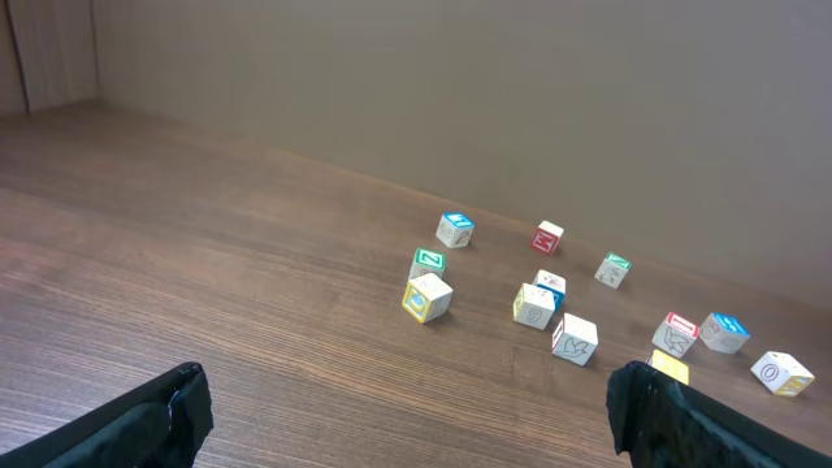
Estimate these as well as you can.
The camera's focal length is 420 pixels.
Query: Ignore everything else; how wide is the airplane cube near (576, 332) in inches? Digits only.
Result: 1.4
